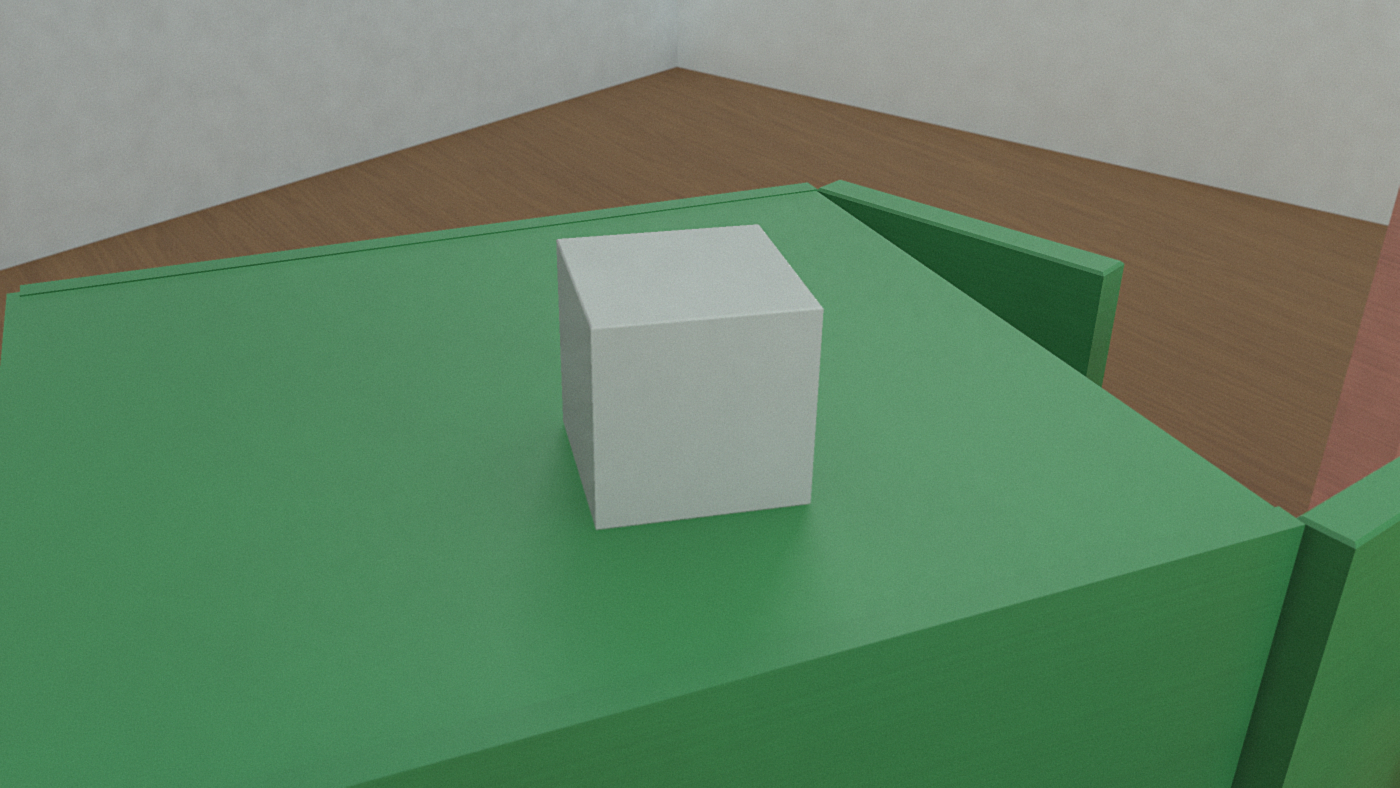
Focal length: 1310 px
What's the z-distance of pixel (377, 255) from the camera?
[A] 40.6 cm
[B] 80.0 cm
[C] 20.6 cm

A

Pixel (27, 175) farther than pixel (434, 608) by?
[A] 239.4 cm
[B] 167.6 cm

A

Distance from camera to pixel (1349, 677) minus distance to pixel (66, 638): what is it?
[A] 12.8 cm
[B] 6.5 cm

B

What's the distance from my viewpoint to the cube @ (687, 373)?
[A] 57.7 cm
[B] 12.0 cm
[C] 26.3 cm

C

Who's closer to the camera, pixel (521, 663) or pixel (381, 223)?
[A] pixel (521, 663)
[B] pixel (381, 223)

A

